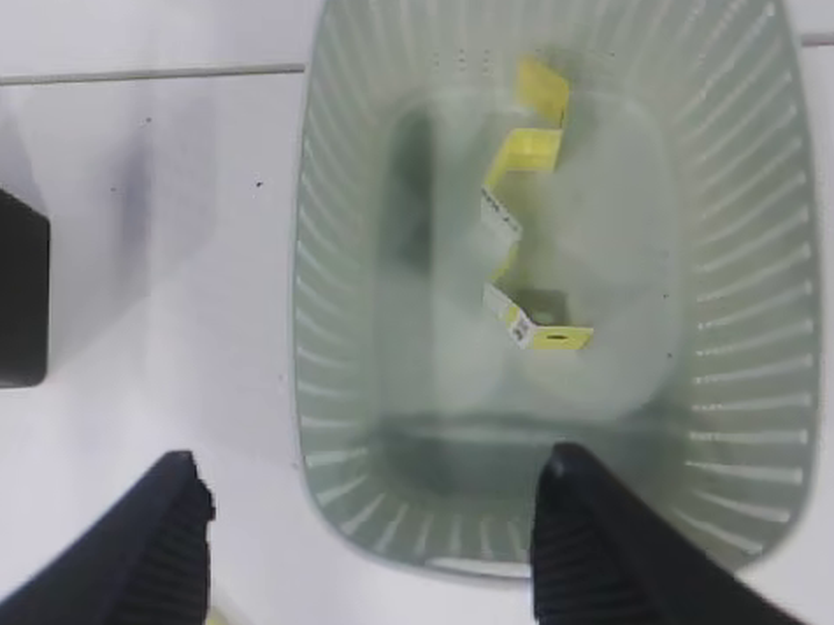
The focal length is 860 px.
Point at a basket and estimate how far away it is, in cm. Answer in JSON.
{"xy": [353, 167], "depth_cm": 33.5}
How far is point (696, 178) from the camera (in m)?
0.332
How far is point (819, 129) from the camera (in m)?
0.345
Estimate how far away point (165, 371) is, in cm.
35.1
